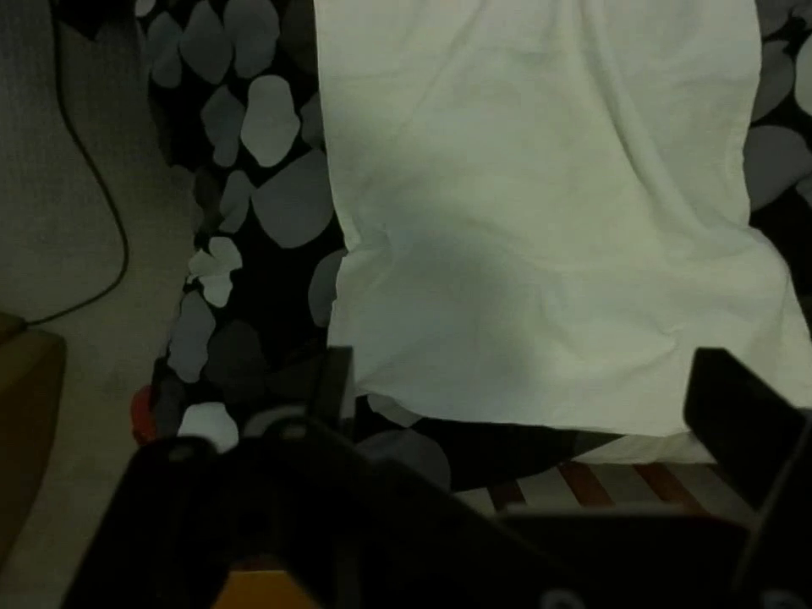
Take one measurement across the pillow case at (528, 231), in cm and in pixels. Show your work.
Real size ≈ 39.1 cm
Edge pixels: (343, 231), (759, 231)
Size in pixels = 759 - 343 = 416 px
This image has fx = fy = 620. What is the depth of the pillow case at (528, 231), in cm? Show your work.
Depth = focal length × real size / size in pixels = 620 × 39.1 / 416 = 58.3 cm
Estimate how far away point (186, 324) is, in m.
0.778
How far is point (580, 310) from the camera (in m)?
0.581
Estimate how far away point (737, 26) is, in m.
0.552
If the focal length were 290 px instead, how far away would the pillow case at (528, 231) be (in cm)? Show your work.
Depth = focal length × real size / size in pixels = 290 × 39.1 / 416 = 27.3 cm
